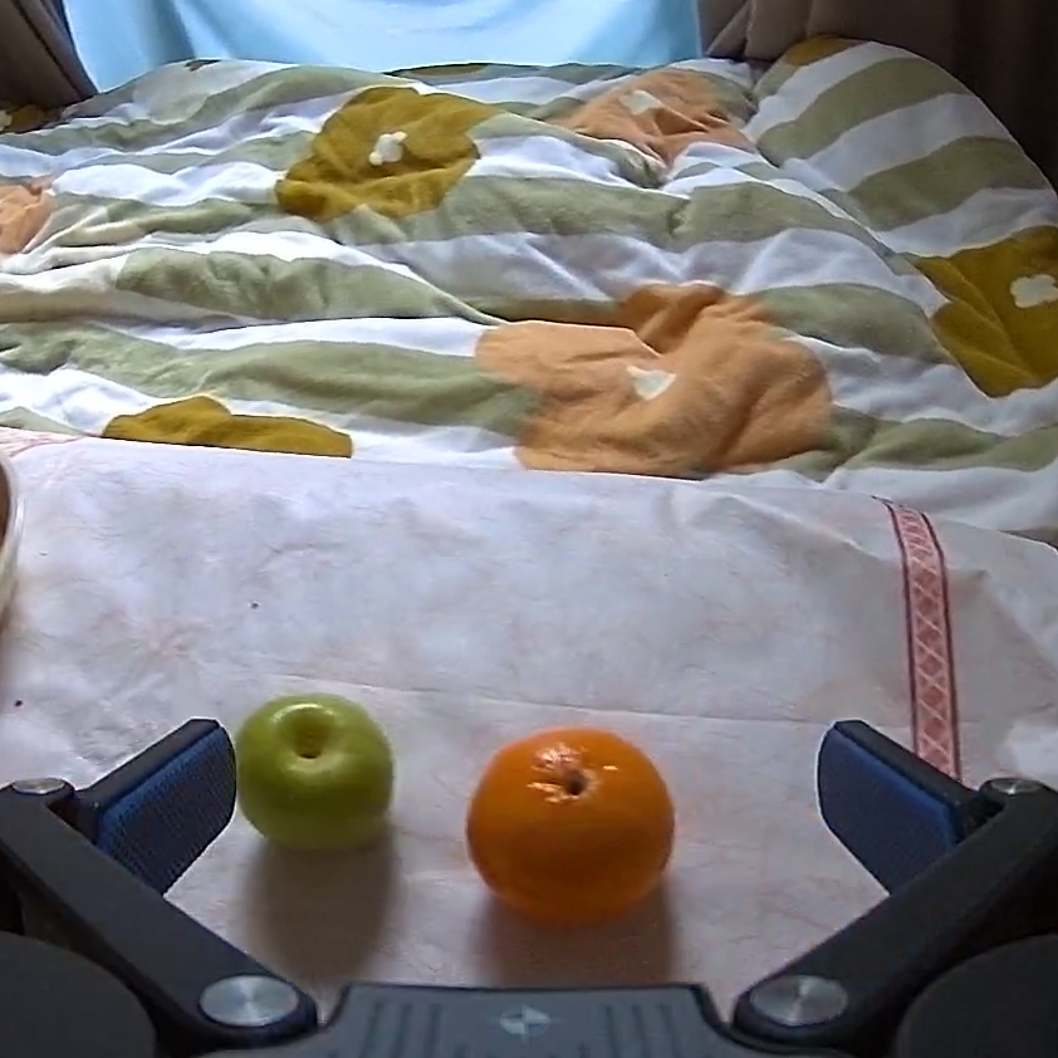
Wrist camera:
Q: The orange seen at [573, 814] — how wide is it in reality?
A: 5.9 centimetres.
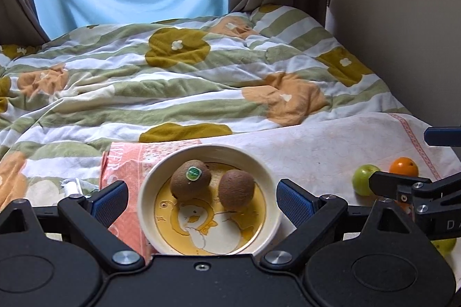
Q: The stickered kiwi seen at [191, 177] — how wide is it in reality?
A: 6.4 centimetres.
